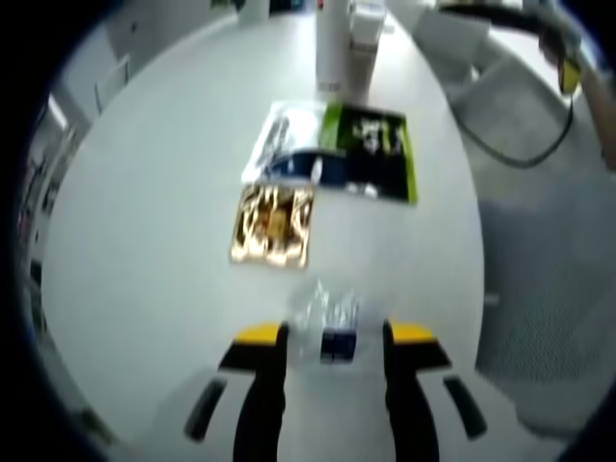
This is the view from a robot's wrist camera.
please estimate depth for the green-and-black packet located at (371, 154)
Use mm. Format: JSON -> {"estimate_mm": 181}
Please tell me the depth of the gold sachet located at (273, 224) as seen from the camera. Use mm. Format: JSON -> {"estimate_mm": 159}
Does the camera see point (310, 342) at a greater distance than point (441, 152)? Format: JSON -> {"estimate": false}
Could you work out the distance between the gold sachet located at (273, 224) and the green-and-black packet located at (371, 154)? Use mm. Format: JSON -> {"estimate_mm": 111}
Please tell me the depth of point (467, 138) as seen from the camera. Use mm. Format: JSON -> {"estimate_mm": 206}
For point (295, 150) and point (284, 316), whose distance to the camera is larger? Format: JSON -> {"estimate": "point (295, 150)"}
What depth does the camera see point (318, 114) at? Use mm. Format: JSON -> {"estimate_mm": 197}
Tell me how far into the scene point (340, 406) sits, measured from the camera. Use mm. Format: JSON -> {"estimate_mm": 118}
